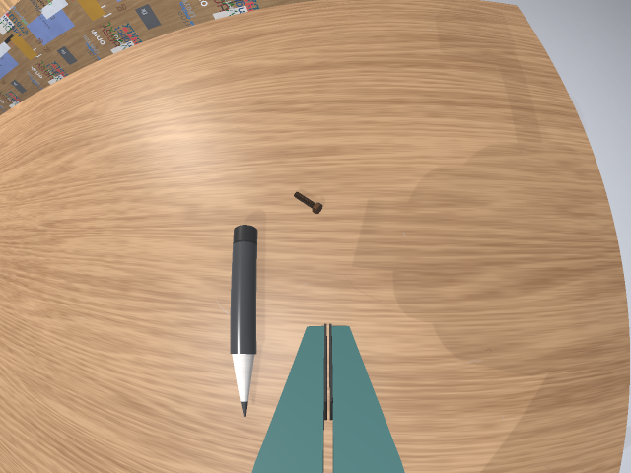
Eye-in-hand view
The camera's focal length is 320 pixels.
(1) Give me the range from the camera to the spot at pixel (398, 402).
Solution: 14.8 centimetres
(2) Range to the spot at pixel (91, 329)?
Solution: 19.6 centimetres
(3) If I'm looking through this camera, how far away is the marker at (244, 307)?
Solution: 16.7 centimetres
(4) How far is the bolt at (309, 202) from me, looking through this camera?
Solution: 19.3 centimetres
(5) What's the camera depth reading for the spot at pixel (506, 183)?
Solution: 17.8 centimetres
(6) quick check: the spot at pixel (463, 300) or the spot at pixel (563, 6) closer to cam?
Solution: The spot at pixel (463, 300)
